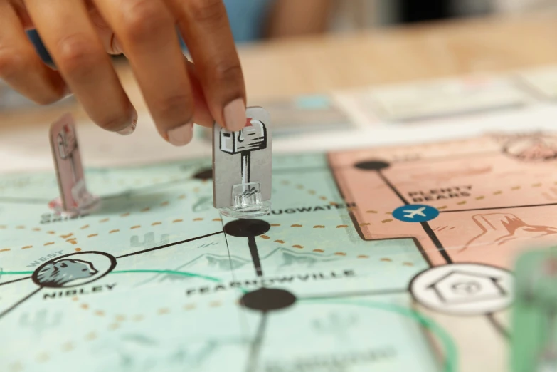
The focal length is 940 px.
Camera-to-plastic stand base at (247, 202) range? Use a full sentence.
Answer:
Along the camera's viewing axis, the plastic stand base at (247, 202) is 34.6 centimetres out.
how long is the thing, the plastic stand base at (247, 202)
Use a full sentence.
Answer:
The overall length of the plastic stand base at (247, 202) works out to 1.9 centimetres.
